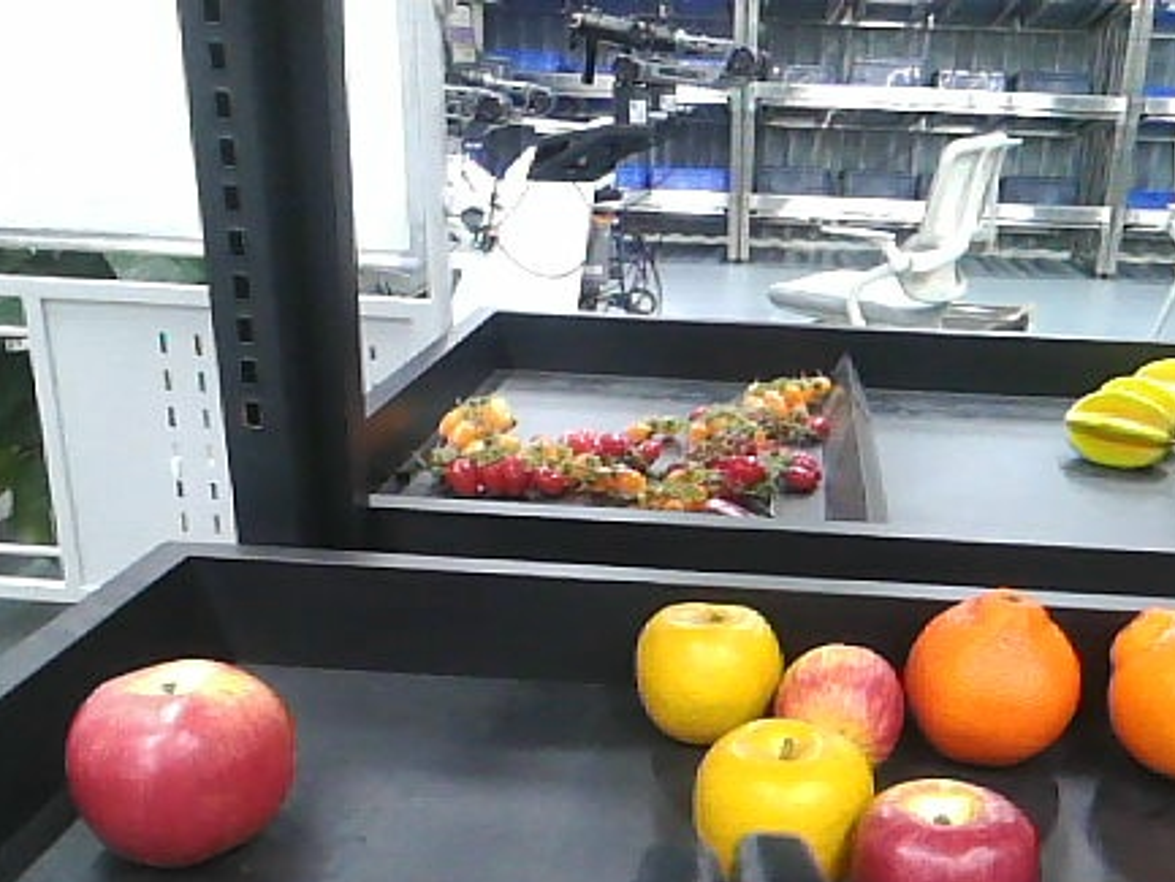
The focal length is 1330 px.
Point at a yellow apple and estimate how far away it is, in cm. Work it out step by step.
Position in the image: (782, 788)
Edge pixels: (693, 794), (872, 799)
Span in the image = sqrt((872 - 693)^2 + (799 - 794)^2) = 179 px
Actual span: about 8.0 cm
Distance = focal length * actual span / span in the image = 1330 * 8.0 / 179 = 59.4 cm
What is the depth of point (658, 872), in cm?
10.6
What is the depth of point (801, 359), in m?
1.527
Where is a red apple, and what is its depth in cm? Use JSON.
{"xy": [945, 875], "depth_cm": 53.5}
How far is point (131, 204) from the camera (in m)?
1.517
